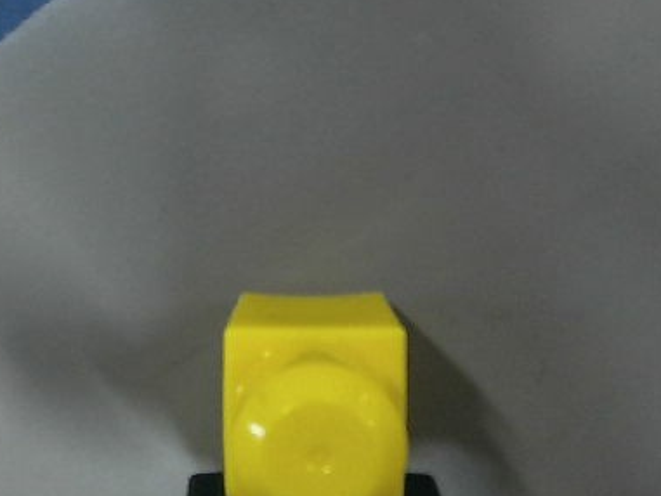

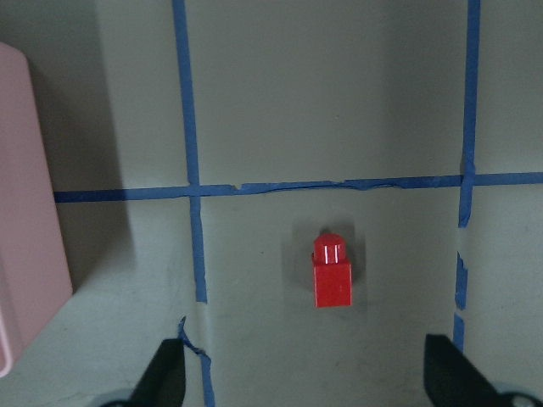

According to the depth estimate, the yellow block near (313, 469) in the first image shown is 5.2 in from the camera.
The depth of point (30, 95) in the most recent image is 12.6 in.
